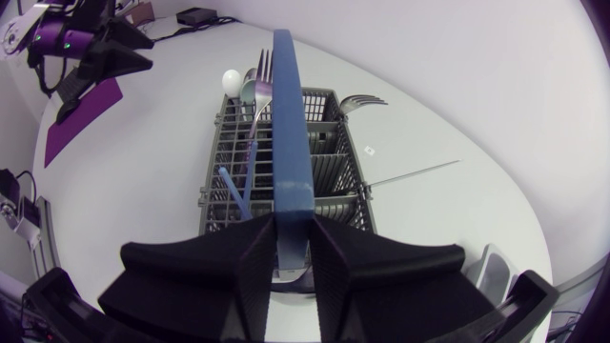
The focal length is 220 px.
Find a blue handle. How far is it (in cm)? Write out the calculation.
Position in the image: (290, 143)
Opposite edges: (272, 150), (308, 149)
Apparent size = √((308 - 272)² + (150 - 149)²) = 36 px
Physical size ≈ 1.8 cm
Distance = focal length × physical size / apparent size = 220 × 1.8 / 36 = 11.0 cm
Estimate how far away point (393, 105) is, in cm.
47.7
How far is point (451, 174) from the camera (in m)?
0.363
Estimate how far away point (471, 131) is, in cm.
43.9
